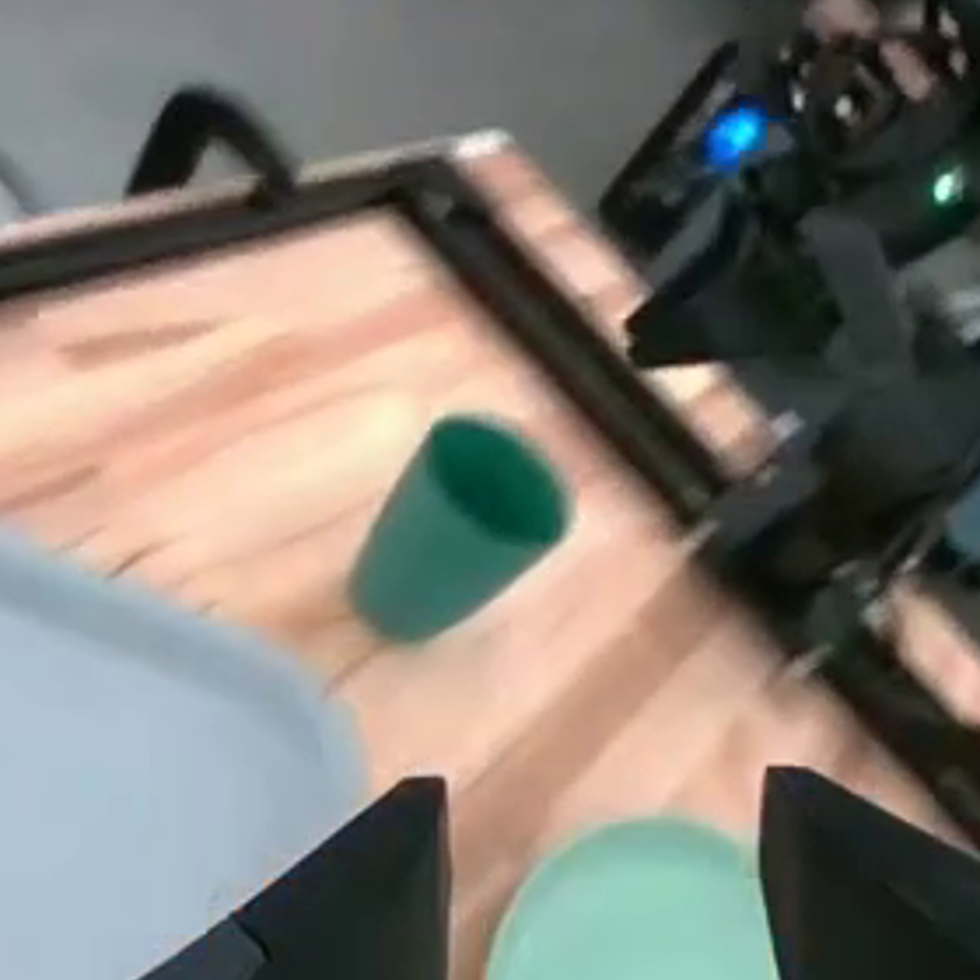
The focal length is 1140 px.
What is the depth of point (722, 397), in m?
0.89
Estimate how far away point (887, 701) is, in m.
0.75
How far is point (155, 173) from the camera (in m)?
0.69
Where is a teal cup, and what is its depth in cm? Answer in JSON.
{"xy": [481, 547], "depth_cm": 49.5}
